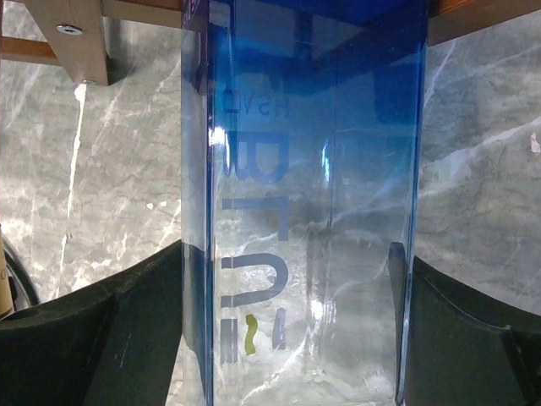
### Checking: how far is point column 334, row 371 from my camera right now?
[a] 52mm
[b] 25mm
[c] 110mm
[c] 110mm

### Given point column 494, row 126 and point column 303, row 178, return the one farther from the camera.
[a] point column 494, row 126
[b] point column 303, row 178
[a] point column 494, row 126

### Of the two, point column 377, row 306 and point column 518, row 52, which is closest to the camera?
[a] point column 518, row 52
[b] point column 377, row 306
[b] point column 377, row 306

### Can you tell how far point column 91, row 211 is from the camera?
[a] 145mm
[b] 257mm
[b] 257mm

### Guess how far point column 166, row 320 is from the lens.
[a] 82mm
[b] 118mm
[b] 118mm

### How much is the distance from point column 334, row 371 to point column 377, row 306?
24mm

